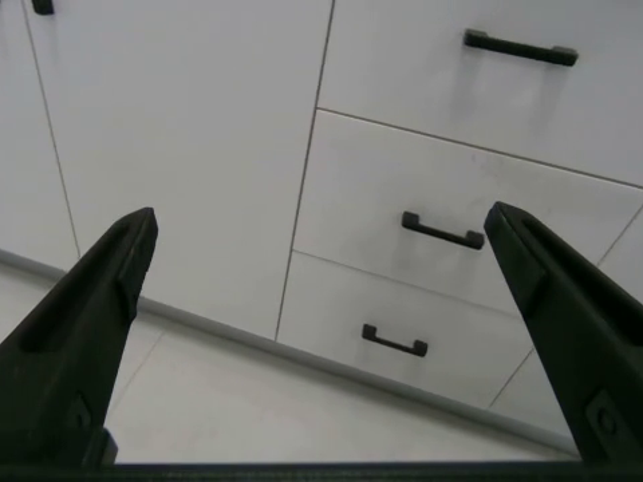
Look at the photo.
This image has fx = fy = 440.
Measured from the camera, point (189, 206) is 62.8 cm away.
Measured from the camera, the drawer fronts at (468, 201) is 53.0 cm away.
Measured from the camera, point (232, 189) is 59.4 cm away.
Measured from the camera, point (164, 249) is 69.3 cm away.
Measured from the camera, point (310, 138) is 53.0 cm away.
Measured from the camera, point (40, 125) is 61.1 cm away.
